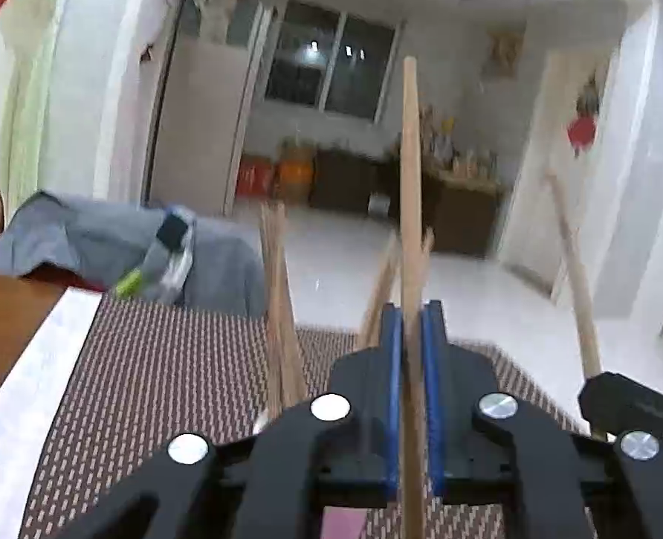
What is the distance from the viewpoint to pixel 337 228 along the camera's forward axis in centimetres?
411.3

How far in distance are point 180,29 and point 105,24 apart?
1.55m

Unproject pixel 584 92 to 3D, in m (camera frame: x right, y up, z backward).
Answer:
(2.108, 1.454, -3.201)

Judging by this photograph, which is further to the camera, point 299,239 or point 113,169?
point 299,239

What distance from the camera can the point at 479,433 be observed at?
0.08 metres

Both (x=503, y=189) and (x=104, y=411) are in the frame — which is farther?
(x=503, y=189)

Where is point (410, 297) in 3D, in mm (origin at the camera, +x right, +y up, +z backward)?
(22, -8, -126)

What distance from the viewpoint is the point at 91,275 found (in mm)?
653

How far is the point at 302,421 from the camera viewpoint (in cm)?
8.2

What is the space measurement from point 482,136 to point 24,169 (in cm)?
410.6

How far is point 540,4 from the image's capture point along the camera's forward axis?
3458 millimetres

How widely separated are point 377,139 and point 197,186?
2.28m

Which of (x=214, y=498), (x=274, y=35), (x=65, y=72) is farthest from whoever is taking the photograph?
(x=274, y=35)

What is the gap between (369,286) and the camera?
2920 mm

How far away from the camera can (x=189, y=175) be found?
3.47m

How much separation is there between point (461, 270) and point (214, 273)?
10.307 ft

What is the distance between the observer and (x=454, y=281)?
3331 millimetres
